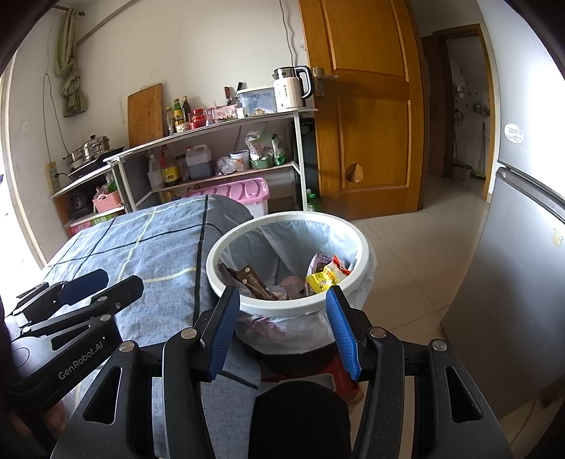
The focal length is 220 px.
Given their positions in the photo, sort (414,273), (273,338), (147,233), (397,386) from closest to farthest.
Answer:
1. (397,386)
2. (273,338)
3. (147,233)
4. (414,273)

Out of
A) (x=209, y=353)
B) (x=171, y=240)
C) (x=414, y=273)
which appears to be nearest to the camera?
(x=209, y=353)

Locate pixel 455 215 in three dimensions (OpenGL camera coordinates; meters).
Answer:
(1.388, 0.173, -1.312)

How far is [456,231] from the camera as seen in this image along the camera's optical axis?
3.755 ft

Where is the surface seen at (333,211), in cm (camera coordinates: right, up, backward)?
(33.5, 16.9, -136.1)

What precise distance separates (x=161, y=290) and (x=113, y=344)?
0.669 feet

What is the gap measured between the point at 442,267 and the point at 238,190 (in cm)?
119.3

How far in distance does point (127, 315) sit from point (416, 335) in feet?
2.826

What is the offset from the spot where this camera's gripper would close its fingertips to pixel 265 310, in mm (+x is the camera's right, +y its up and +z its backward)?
(-19, -42, -95)

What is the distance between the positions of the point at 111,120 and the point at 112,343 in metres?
1.859

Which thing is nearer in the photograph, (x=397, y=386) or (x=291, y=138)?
(x=397, y=386)

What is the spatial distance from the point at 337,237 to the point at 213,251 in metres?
0.214

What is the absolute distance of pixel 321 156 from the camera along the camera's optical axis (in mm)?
1193

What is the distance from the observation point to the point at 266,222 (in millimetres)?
419

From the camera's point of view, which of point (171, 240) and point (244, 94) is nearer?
point (171, 240)

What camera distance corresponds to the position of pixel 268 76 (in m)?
1.174

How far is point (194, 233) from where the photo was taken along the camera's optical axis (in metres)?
0.392

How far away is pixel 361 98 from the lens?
1004 millimetres

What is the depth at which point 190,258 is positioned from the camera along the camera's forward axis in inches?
12.51

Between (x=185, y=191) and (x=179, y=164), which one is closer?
(x=179, y=164)

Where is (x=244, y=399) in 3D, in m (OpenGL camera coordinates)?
(-0.042, -0.188, -0.198)

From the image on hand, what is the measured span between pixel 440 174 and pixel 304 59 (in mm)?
2095

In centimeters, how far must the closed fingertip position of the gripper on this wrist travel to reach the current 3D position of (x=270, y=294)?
16.3

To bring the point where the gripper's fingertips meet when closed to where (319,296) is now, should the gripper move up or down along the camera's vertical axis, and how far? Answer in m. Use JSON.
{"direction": "down", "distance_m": 0.027}

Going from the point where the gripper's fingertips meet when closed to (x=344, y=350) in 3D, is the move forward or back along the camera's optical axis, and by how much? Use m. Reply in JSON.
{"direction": "back", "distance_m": 0.049}

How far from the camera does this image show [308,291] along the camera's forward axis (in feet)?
1.013

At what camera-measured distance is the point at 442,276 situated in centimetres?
85.1
